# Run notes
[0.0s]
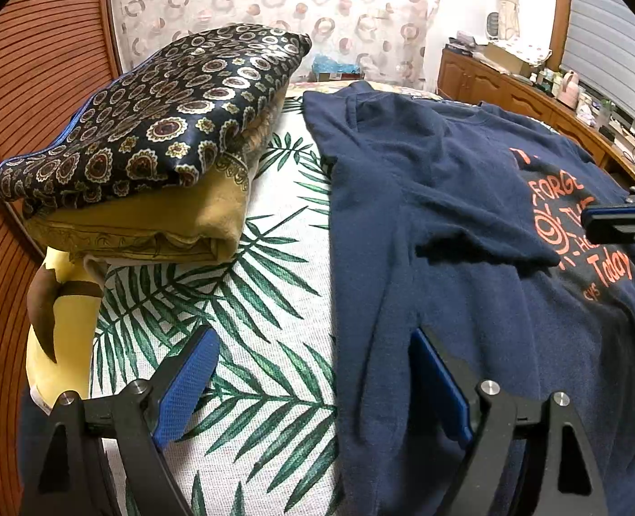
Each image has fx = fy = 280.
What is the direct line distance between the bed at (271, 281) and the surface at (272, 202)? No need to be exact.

I get 6cm.

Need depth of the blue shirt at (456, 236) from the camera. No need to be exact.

The blue shirt at (456, 236) sits about 14cm away.

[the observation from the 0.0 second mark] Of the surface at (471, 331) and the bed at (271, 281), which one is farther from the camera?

That would be the bed at (271, 281).

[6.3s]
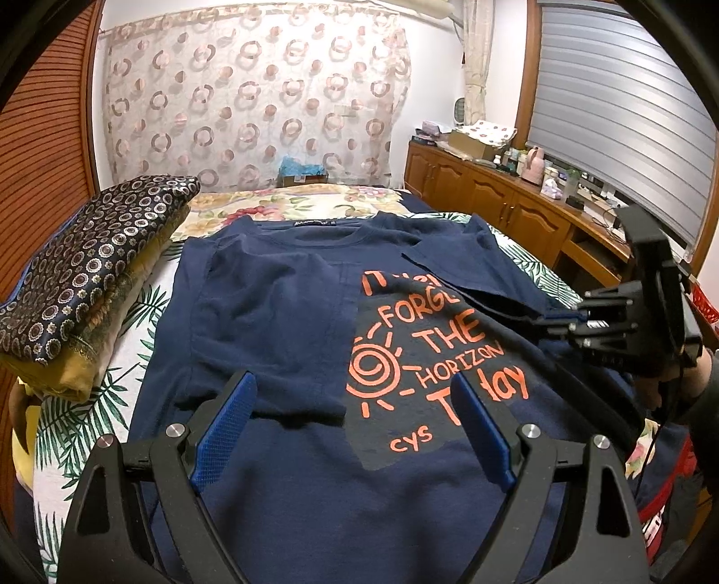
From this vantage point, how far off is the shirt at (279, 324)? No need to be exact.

Roughly 22cm from the viewpoint.

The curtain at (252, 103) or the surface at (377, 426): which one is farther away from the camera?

The curtain at (252, 103) is the farther one.

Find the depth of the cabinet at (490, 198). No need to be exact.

Looks like 137cm.

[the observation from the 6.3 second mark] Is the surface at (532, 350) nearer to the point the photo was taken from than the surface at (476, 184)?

yes

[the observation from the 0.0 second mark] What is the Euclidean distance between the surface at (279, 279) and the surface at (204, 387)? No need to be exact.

It's about 6cm.

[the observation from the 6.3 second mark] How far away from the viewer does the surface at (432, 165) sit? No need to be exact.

I'd estimate 179cm.

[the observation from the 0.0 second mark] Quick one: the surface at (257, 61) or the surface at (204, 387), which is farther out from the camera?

That would be the surface at (257, 61).

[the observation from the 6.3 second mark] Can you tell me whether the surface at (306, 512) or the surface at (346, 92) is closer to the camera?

Should be the surface at (306, 512).

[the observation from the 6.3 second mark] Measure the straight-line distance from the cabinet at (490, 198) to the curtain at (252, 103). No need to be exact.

163cm

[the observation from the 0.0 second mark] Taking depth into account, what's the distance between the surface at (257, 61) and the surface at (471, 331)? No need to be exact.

The distance is about 19cm.

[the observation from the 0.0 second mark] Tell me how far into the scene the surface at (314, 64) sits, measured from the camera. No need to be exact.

That's 158cm.

